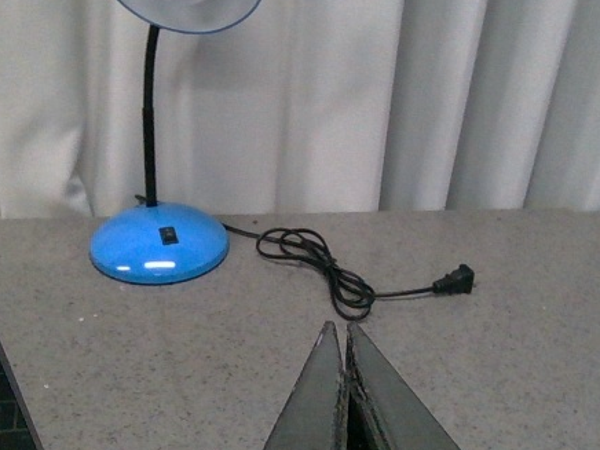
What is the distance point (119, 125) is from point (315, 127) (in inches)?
8.81

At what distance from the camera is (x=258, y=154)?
637 mm

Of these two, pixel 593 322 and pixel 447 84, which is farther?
pixel 447 84

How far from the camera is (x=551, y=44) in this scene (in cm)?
62.9

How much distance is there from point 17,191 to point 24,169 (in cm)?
3.1

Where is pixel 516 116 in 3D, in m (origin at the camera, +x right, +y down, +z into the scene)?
(0.266, -0.134, 0.676)

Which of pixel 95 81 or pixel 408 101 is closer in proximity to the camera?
pixel 95 81

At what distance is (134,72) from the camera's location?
0.562 metres

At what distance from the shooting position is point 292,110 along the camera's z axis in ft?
2.090

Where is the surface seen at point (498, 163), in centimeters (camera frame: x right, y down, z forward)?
(25.6, -8.0, 71.1)

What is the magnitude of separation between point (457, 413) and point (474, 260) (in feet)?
0.762

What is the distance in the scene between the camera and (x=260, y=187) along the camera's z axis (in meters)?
0.660

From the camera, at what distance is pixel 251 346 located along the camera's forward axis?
1.500 ft

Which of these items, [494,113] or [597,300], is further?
[494,113]

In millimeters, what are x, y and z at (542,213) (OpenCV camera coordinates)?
(316, -15, 723)

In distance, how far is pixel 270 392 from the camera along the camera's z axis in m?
0.412

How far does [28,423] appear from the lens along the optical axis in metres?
0.255

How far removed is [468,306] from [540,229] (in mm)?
215

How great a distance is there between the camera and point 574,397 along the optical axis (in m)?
0.435

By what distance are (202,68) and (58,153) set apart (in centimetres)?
18.2

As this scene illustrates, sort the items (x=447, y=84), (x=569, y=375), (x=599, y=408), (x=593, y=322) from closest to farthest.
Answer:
(x=599, y=408)
(x=569, y=375)
(x=593, y=322)
(x=447, y=84)

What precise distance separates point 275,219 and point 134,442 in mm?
342

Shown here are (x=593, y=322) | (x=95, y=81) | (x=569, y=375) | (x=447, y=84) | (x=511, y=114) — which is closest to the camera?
(x=569, y=375)
